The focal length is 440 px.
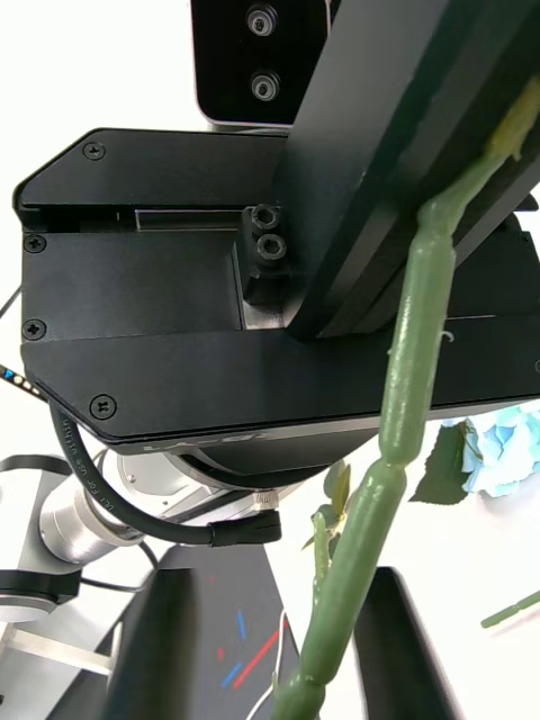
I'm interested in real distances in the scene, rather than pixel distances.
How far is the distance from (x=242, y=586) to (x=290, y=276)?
2.150 m

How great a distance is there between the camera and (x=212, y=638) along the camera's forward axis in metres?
1.948

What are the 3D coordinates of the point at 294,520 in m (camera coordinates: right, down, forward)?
(0.041, 0.218, 0.606)

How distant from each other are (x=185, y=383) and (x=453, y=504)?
40.1 centimetres

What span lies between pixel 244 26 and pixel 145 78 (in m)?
2.385

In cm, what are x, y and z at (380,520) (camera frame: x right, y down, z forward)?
(1.6, 2.1, 5.9)

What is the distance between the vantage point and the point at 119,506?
13.7cm

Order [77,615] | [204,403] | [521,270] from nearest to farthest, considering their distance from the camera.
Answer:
[204,403], [521,270], [77,615]

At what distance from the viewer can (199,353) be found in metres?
0.082

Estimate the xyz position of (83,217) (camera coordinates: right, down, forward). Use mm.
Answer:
(-37, -29, 90)

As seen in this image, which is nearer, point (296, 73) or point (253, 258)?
point (253, 258)

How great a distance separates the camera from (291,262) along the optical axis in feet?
0.259

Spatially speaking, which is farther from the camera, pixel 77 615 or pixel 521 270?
pixel 77 615

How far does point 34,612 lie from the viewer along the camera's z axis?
36.4 cm

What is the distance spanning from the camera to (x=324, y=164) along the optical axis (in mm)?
64

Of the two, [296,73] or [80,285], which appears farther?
[296,73]

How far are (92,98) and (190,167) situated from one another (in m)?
2.414

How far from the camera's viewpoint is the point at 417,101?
0.150 ft

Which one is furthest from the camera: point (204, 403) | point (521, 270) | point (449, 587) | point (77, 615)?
point (77, 615)

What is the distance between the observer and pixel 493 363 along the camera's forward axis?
94 mm

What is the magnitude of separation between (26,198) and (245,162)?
45mm

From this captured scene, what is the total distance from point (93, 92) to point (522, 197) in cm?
247.4

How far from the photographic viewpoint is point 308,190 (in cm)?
7.0
